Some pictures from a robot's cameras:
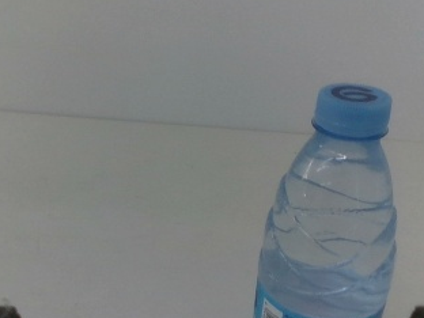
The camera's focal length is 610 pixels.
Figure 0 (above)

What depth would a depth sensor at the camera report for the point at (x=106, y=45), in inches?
24.0in
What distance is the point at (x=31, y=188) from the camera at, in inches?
19.4in
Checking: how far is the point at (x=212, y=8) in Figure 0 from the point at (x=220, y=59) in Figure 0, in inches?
1.9in
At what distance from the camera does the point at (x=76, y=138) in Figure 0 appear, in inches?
22.9in
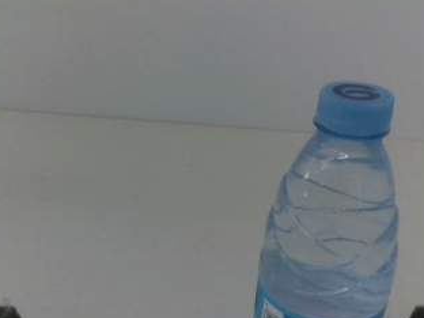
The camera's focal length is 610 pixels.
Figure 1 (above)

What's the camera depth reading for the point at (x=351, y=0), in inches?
22.5in
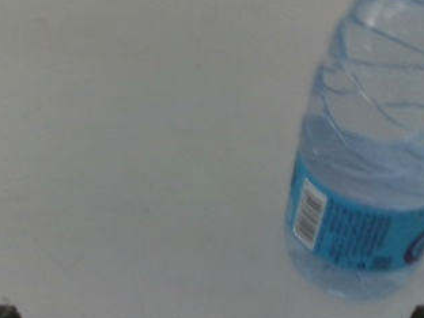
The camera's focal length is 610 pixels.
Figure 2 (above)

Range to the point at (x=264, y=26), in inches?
18.8in
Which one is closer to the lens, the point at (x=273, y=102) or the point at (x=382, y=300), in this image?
the point at (x=382, y=300)
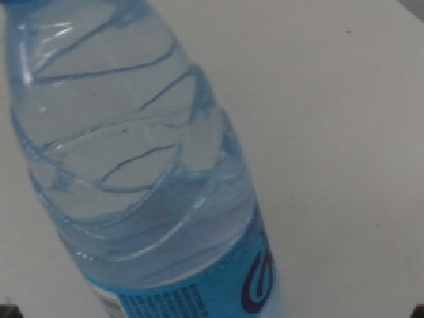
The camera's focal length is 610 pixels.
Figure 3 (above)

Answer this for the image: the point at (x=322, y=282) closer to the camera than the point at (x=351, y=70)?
yes
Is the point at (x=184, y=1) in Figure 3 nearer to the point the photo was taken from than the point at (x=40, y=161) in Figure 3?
no
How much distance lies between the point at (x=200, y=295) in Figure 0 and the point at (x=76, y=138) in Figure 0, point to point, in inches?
9.9in
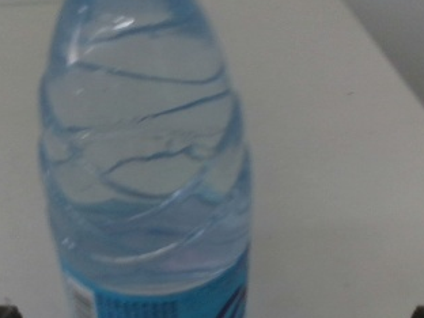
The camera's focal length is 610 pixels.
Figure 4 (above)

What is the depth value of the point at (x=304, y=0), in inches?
19.6in
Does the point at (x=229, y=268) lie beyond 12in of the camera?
no
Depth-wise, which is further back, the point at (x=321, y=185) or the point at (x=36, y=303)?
the point at (x=321, y=185)
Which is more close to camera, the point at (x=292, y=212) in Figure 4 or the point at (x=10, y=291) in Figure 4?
the point at (x=10, y=291) in Figure 4
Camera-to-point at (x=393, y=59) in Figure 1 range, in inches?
23.3in
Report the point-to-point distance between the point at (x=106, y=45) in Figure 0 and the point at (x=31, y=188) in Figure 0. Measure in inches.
7.2in
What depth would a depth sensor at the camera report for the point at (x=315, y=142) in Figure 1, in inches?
10.5in
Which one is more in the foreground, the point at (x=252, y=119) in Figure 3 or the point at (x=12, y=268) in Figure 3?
the point at (x=12, y=268) in Figure 3
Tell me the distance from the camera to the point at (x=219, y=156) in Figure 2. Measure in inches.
13.8in
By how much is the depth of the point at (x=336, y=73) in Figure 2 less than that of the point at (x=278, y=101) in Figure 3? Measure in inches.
4.6in
